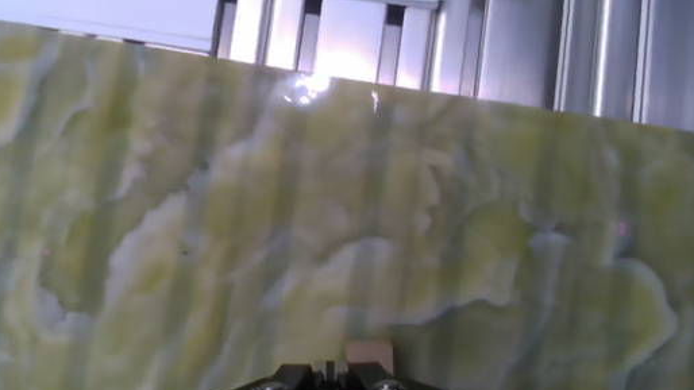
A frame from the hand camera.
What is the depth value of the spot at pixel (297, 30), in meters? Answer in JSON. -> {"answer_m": 0.292}
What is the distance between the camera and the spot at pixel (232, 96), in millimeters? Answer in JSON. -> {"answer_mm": 285}
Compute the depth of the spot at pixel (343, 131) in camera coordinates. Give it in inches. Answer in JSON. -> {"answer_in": 11.3}
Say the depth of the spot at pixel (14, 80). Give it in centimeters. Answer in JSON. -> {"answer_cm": 27.9}
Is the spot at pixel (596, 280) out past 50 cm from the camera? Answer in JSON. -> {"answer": false}
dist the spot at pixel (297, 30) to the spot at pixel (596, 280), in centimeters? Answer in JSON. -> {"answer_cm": 18.3}
